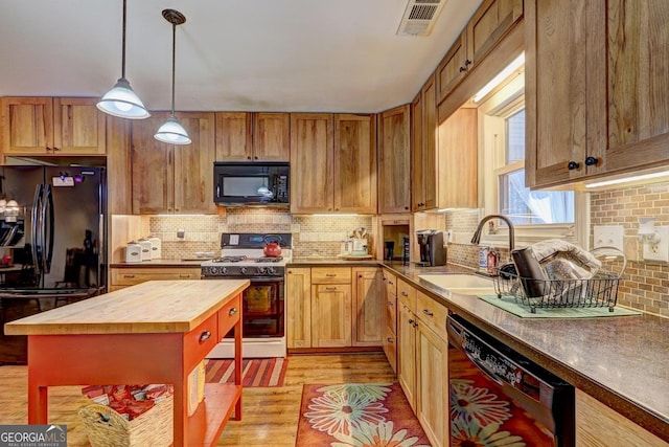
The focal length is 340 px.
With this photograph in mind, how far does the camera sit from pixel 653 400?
1.88 ft

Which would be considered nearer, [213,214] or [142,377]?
[142,377]

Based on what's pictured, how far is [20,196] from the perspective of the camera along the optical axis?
300 centimetres

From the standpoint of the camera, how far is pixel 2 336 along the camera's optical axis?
2.95 metres

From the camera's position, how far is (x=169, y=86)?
115 inches

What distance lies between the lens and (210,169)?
3.49m

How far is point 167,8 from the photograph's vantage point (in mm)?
1907

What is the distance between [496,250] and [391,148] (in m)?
1.62

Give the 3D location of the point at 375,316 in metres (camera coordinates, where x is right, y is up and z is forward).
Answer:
(0.40, -0.90, 3.27)

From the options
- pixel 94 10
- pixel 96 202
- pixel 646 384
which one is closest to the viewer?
pixel 646 384

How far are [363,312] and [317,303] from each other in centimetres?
45

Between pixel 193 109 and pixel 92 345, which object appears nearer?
pixel 92 345

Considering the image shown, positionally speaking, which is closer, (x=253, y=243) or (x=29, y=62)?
(x=29, y=62)

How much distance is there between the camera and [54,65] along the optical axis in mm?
2592

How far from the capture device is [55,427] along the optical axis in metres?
1.44

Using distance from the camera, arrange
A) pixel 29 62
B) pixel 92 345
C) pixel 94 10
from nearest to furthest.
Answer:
pixel 92 345 < pixel 94 10 < pixel 29 62

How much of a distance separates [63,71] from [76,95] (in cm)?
58

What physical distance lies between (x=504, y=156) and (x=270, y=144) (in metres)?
2.20

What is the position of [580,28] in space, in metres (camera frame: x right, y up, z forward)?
(0.78, 0.61, 1.06)

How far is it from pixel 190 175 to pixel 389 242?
2.20m

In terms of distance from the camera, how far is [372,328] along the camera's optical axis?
3.26 m

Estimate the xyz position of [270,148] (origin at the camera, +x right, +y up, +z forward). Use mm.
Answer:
(-669, 783, 3512)

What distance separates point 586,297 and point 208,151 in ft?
10.9
